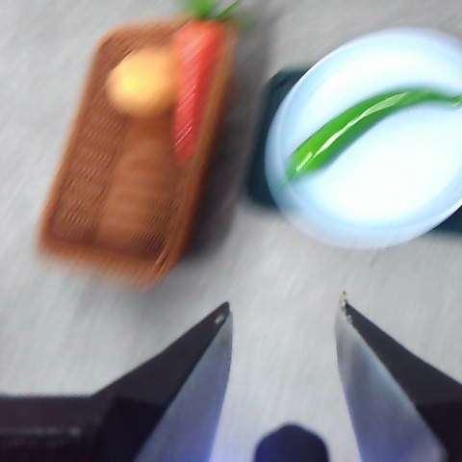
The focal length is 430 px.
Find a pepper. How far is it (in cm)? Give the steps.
Position in the image: (338, 134)
Edges: (289, 158), (439, 90)
Size in pixels = √((439 − 289)² + (158 − 90)²) = 165 px
Actual size ≈ 14.2 cm
Depth = focal length × actual size / size in pixels = 430 × 14.2 / 165 = 37.0 cm
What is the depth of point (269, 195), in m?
0.435
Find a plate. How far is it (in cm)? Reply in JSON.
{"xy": [399, 180], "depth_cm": 38.2}
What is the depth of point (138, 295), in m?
0.477
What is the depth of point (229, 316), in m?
0.120
